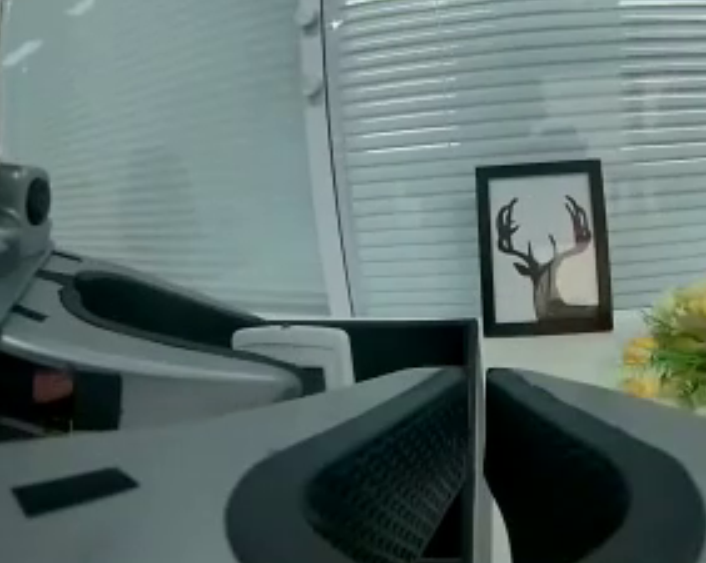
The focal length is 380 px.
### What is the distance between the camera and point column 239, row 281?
64.5 cm from the camera.

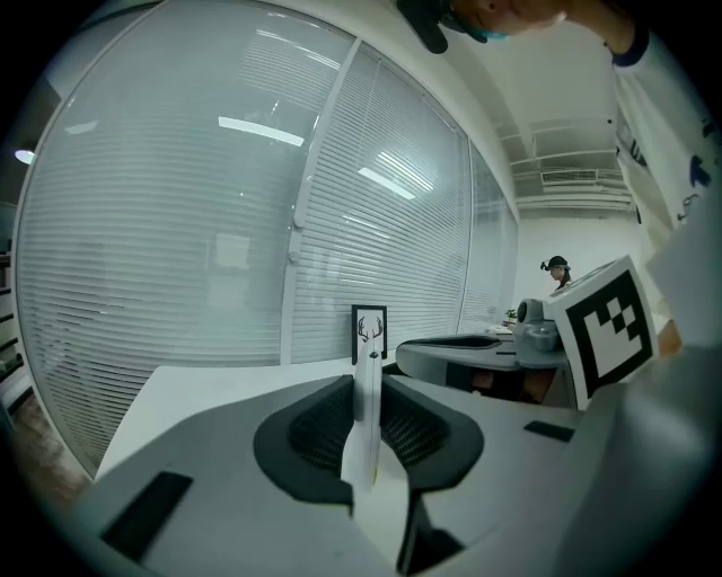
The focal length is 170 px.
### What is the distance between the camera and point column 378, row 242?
63.1 cm from the camera.

